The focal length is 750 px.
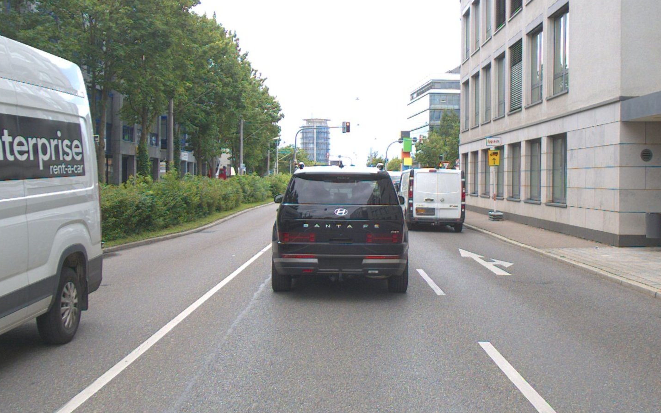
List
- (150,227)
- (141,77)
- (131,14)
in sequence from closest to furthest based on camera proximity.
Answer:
(150,227) → (131,14) → (141,77)

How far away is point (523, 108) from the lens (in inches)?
1030

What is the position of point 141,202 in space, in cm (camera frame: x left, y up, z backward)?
(506, 11, -2024)

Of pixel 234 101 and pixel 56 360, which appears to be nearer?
pixel 56 360

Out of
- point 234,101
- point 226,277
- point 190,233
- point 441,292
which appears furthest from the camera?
point 234,101

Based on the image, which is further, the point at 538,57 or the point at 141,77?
the point at 141,77

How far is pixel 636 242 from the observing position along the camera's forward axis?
17.1m

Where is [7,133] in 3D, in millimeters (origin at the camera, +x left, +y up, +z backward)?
(2613, 565, -6108)

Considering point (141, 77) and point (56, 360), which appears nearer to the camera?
point (56, 360)

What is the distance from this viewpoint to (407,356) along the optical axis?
6755mm

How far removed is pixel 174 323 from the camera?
8287mm

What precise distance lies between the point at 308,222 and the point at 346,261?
0.66 m

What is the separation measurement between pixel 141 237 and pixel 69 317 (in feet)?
41.9

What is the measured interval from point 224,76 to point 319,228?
165 feet

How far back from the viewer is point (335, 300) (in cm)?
969

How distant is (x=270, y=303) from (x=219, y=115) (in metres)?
55.0

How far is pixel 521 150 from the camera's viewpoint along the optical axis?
26461mm

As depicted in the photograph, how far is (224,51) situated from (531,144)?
115 ft

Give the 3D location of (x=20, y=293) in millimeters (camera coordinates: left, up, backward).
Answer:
(2550, -682, -6248)

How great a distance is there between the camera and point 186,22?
1692 inches

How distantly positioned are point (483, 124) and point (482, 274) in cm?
2198

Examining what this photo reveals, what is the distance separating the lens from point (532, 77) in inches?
1015

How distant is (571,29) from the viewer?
20.7 m
